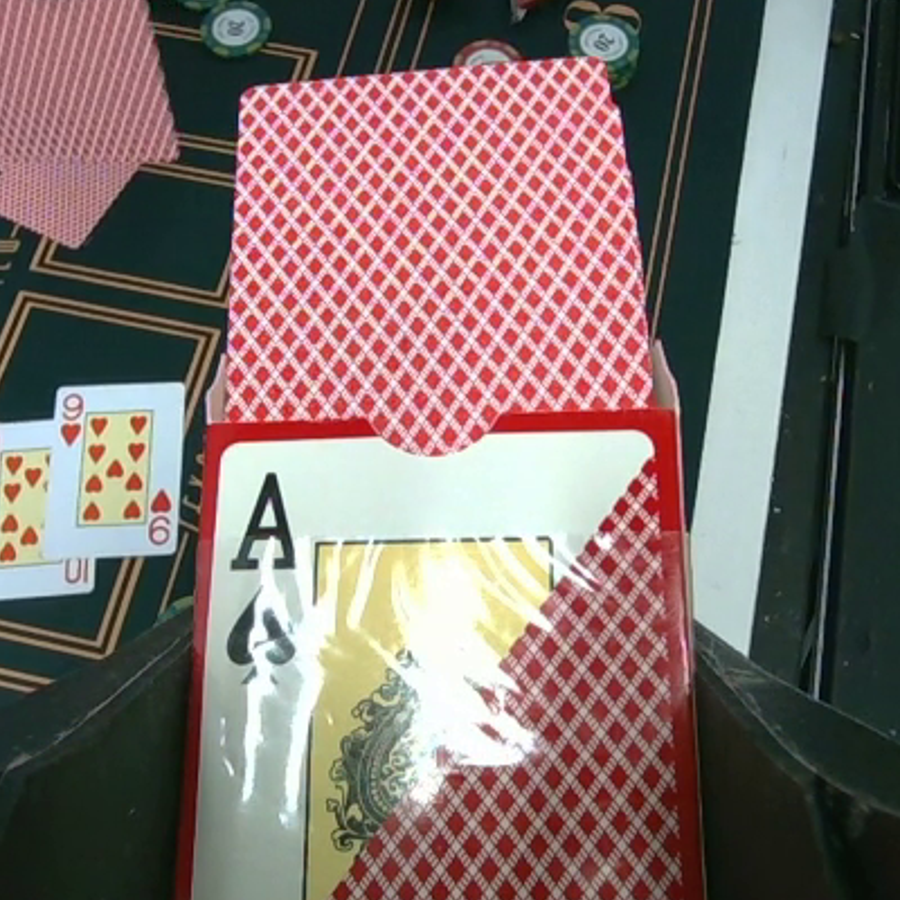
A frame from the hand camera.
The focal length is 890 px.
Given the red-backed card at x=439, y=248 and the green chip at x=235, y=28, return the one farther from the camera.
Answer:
green chip
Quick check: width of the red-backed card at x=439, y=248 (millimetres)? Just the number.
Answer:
63
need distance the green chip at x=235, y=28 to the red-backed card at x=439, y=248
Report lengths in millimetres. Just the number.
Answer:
452
